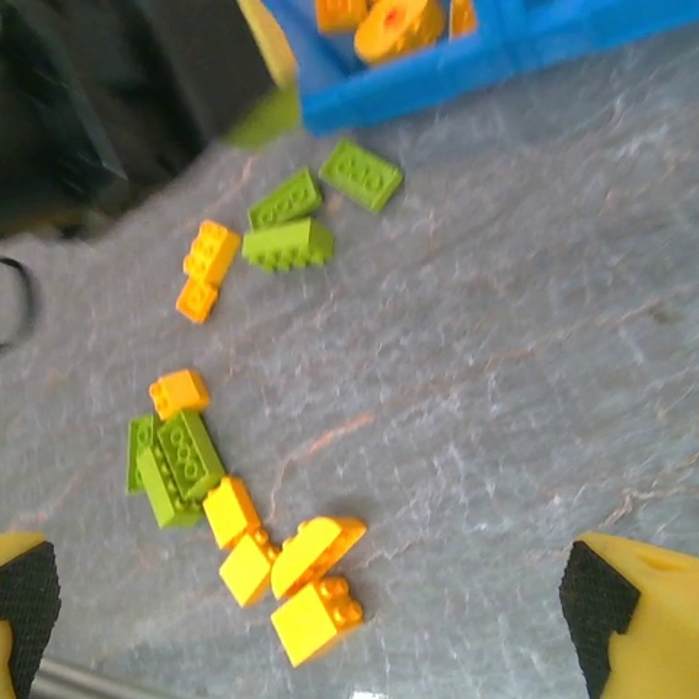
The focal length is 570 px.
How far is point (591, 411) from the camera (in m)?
0.298
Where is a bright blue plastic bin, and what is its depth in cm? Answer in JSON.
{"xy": [523, 35], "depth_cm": 31.2}
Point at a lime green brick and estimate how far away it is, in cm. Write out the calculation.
Pixel: (299, 243)
Edge pixels: (242, 253), (332, 238)
Apparent size = √((332 - 242)² + (253 - 238)²) = 91 px
True size ≈ 7.1 cm
Depth = focal length × true size / apparent size = 570 × 7.1 / 91 = 44.5 cm
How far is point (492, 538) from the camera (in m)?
0.313
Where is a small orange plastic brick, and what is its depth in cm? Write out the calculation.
Pixel: (322, 612)
Edge pixels: (280, 638), (351, 598)
Apparent size = √((351 - 280)² + (638 - 598)²) = 81 px
True size ≈ 4.9 cm
Depth = focal length × true size / apparent size = 570 × 4.9 / 81 = 34.5 cm
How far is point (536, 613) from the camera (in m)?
0.292
